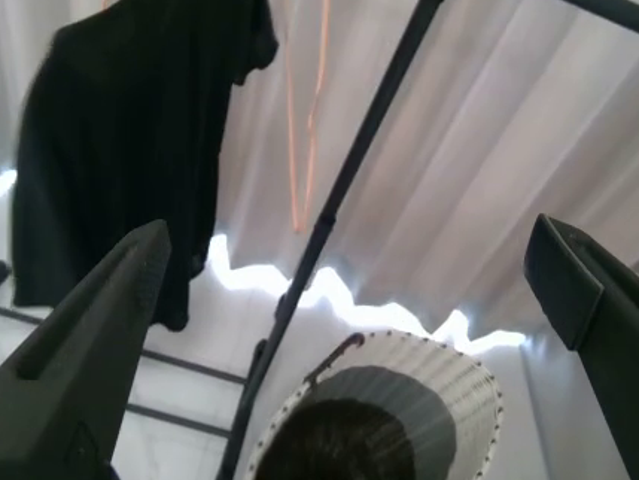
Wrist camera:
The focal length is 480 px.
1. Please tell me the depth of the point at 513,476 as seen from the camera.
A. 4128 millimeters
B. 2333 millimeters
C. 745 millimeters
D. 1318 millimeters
D
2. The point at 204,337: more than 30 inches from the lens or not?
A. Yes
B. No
A
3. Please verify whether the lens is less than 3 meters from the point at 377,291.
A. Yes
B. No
A
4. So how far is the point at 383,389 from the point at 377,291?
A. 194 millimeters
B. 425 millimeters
B
